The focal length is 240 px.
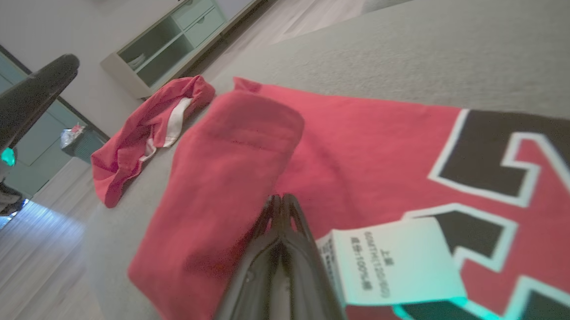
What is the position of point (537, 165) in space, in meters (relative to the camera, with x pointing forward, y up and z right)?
(0.077, -0.002, 0.081)

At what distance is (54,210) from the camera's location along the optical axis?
1.744 m

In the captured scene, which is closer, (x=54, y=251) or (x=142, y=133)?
(x=142, y=133)

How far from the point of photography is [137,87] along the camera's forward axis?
1919mm

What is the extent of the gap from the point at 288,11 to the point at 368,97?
2.367m

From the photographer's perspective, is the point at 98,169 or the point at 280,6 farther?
the point at 280,6

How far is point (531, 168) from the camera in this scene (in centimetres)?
7.7

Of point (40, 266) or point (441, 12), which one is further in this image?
point (40, 266)

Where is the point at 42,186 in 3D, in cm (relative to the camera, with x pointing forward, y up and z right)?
(219.1, -24.8, -233.3)

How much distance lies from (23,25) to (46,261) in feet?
5.098

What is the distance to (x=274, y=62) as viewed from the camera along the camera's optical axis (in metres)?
0.360

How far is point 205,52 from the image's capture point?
8.317 ft

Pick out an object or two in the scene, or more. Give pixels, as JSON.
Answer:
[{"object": "label", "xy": [392, 261]}, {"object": "red cloth", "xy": [358, 143]}]

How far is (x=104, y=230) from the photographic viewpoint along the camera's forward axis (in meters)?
0.303

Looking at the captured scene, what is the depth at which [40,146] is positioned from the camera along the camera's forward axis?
2094 mm

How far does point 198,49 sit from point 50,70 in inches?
86.80

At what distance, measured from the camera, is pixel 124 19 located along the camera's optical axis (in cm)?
199.0

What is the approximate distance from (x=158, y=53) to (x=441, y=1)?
2.169 meters
